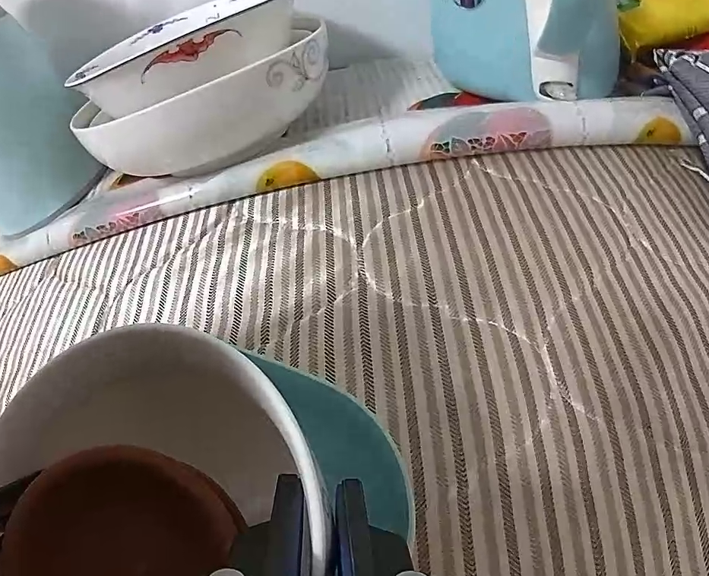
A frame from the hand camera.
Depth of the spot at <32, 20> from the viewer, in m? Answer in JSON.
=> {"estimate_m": 0.323}
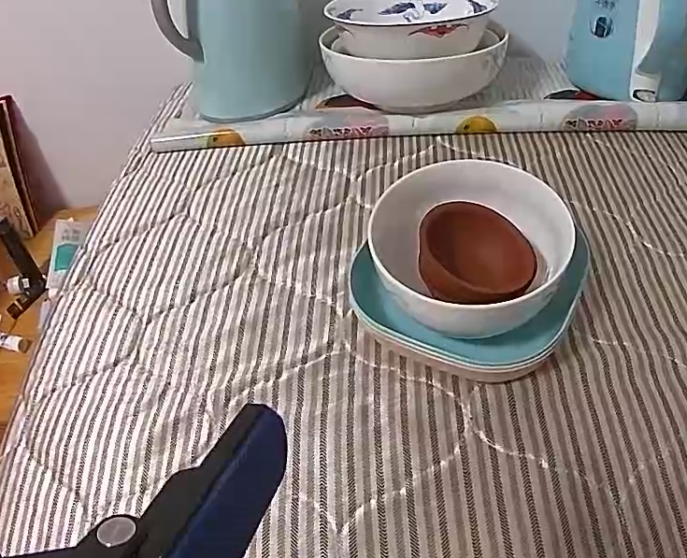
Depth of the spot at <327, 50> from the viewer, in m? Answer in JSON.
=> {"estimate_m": 0.529}
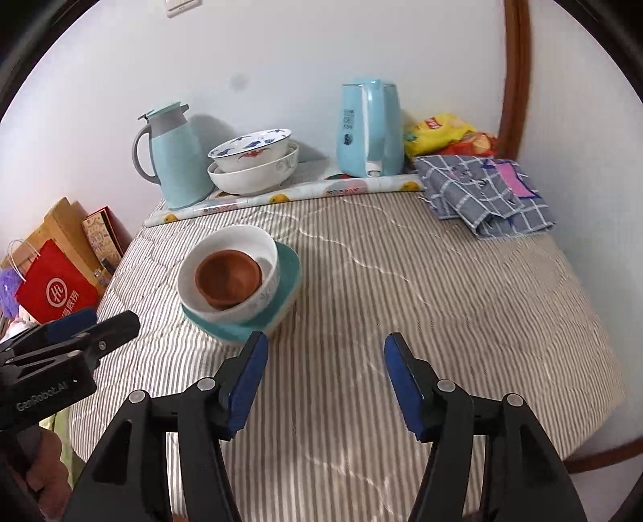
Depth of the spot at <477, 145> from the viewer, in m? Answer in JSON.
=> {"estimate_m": 0.397}
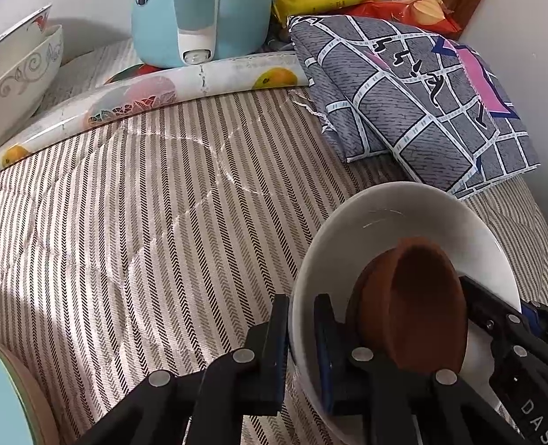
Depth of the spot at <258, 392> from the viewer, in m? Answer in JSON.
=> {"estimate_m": 0.064}
